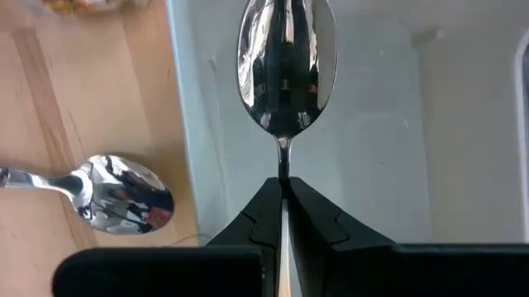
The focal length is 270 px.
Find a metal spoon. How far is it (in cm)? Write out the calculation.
Location: (118, 195)
Edge pixels: (78, 213), (99, 155)
Size in the image = √((99 - 78)² + (213 - 155)²) = 62 px
True size ≈ 3.1 cm
Depth = focal length · true size / size in the image = 270 · 3.1 / 62 = 13.5 cm
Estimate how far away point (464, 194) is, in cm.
17.7
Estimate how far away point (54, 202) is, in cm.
14.9
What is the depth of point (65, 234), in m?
0.151
